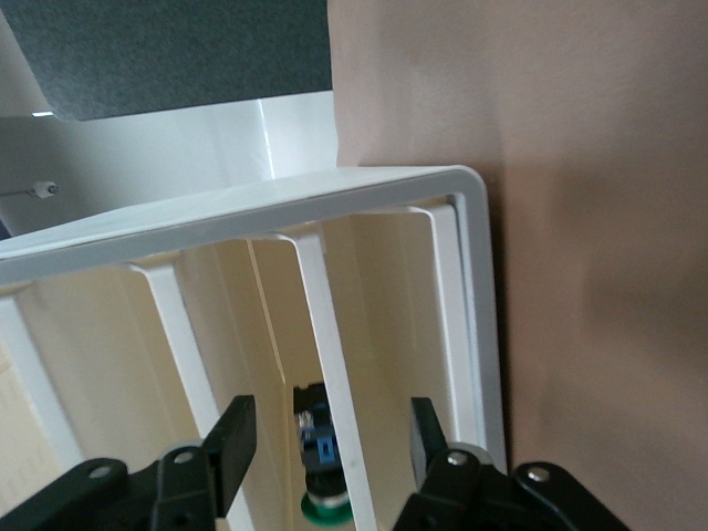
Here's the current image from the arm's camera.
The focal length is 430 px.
Relative to the camera, is point x=522, y=360 farther off than point x=439, y=144? Answer yes or no.
No.
Please tell me the depth of point x=601, y=405 as seen from the camera. Report lengths in centimeters. Number only.
16.0
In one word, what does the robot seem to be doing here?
Picking
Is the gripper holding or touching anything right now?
No, the gripper is open and doesn't appear to be holding anything.
Is the separation between the button at pixel x=324, y=466 and the camera under 32 centimeters? Answer yes or no.
Yes.
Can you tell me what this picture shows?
Two black gripper fingers reach toward a white bin split into compartments, one of which holds a black part with a green round end and a blue piece, beside a brownish surface.
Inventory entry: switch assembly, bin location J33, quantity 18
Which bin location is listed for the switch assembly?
Bin J33
